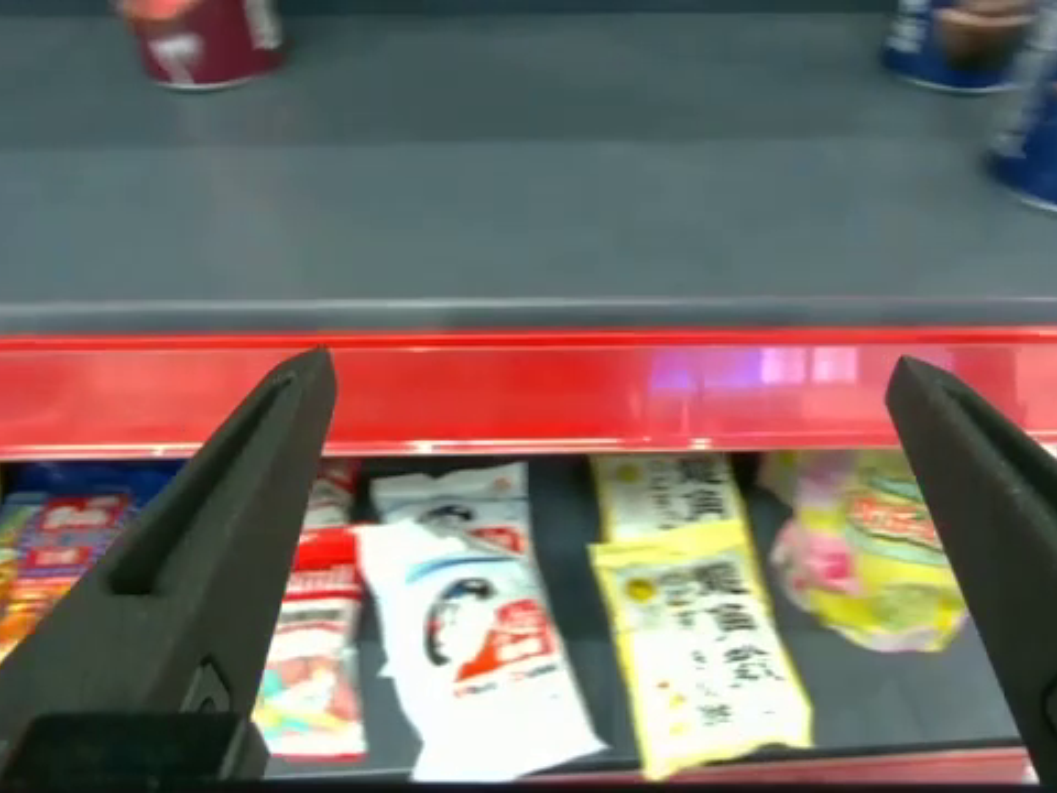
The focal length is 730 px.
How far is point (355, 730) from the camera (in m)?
0.492
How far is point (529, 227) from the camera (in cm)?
24.8
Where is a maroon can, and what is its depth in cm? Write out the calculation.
Position in the image: (208, 40)
Edges: (137, 45), (282, 45)
Apparent size = 282 - 137 = 145 px
Physical size ≈ 6.1 cm
Depth = focal length * physical size / apparent size = 730 * 6.1 / 145 = 30.7 cm
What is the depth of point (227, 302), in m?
0.216
